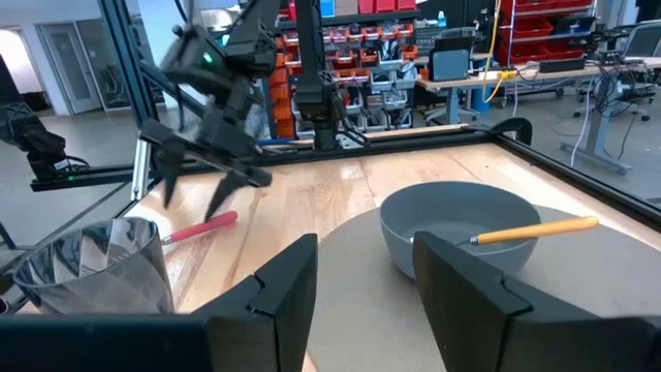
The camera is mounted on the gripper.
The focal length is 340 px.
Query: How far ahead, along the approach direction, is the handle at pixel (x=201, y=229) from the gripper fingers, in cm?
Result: 32.9 centimeters
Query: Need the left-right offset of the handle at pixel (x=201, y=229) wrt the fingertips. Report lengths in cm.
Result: Left: 19.7 centimeters
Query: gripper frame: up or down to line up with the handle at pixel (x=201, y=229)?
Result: Down
